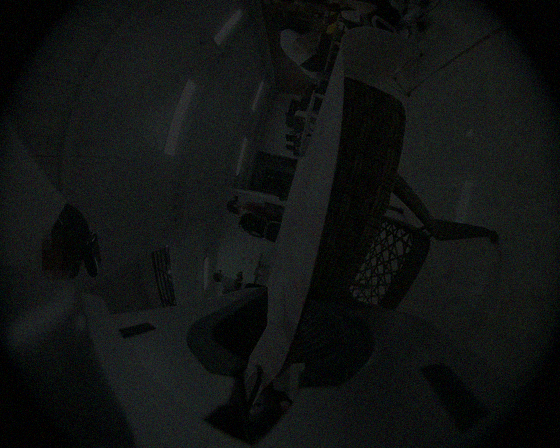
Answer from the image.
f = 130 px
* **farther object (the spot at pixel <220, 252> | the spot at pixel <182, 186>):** The spot at pixel <220, 252>
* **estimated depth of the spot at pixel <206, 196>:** 3.29 m
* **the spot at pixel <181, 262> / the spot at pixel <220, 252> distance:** 1.22 m
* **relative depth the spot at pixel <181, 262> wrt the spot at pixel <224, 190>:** -0.79 m
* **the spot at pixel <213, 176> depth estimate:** 3.29 m
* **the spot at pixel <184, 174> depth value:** 2.15 m
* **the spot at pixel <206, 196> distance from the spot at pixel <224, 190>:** 0.53 m
